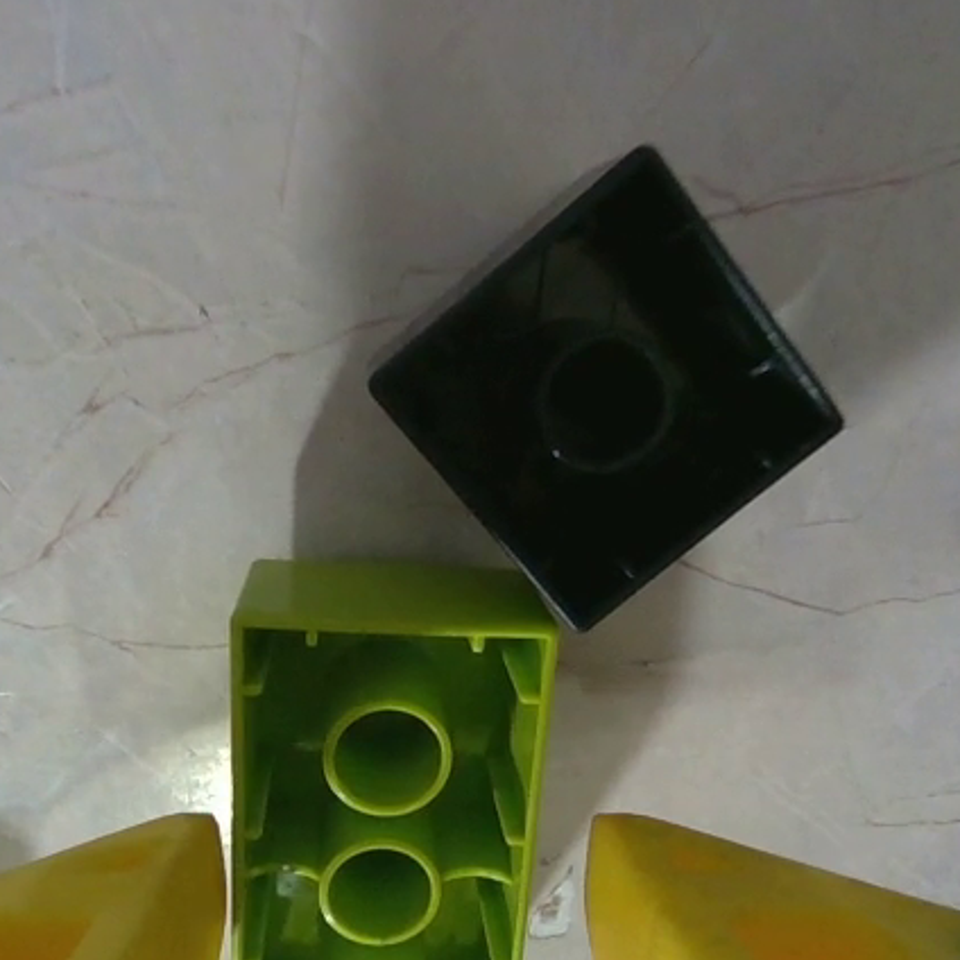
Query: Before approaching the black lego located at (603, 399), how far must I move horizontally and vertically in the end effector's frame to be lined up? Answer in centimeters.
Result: right: 1.8; up: 4.8
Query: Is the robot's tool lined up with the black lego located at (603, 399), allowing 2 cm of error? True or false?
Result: false
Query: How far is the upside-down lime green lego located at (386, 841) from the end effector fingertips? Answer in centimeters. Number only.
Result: 0.3
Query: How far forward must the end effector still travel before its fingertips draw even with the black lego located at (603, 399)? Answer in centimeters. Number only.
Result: 0.9
